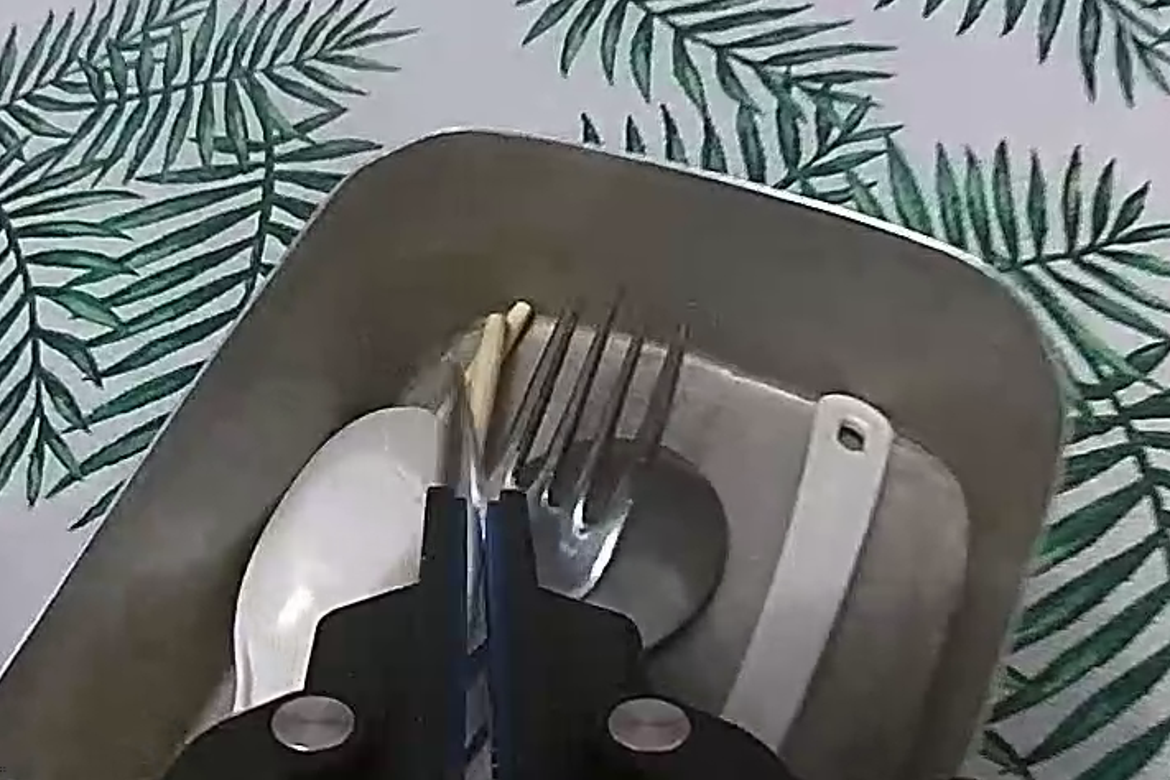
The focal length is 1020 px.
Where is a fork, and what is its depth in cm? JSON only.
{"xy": [578, 489], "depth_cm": 18.2}
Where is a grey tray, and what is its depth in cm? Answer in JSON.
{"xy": [789, 297], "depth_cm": 16.5}
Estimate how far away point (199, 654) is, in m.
0.167
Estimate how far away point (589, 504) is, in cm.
17.9
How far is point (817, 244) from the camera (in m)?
0.151
